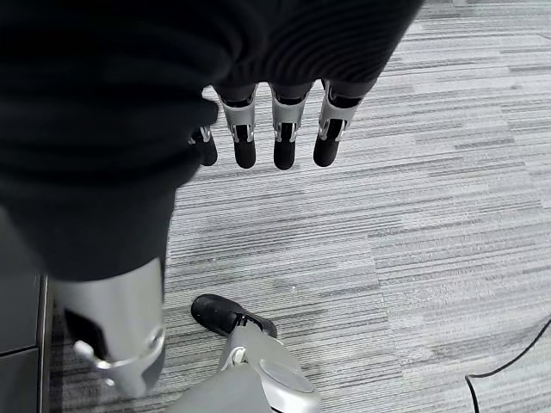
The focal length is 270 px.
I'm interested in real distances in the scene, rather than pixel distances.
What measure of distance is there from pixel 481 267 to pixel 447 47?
2.054 ft

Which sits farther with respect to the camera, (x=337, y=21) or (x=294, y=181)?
(x=294, y=181)

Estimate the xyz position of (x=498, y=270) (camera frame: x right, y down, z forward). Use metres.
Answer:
(0.524, 0.113, 0.608)

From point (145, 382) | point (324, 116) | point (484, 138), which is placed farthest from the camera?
point (484, 138)

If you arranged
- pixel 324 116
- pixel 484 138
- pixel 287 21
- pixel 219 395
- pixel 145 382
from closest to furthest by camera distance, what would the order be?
pixel 287 21
pixel 145 382
pixel 324 116
pixel 219 395
pixel 484 138

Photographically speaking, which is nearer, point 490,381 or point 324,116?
point 324,116

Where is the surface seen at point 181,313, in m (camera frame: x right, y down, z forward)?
(-0.173, 0.200, 0.583)

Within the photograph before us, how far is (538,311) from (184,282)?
77.0 cm

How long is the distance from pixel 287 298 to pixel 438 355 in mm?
325

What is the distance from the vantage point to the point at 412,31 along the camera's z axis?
0.798 m

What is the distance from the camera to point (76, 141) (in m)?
0.043

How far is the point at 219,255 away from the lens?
0.613 metres

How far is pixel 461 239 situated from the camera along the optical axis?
0.626 m

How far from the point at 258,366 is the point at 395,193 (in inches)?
21.02

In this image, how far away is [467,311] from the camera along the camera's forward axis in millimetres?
582

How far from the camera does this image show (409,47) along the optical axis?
2.560ft

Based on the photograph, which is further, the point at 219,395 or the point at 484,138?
the point at 484,138

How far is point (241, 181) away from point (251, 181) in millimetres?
25

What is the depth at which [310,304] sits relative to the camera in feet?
1.921

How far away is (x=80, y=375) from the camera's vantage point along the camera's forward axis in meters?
0.543

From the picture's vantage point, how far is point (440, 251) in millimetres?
617

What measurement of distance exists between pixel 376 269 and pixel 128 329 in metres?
0.610

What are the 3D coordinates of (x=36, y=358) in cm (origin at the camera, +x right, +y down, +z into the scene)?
(-26.3, 16.2, 31.8)
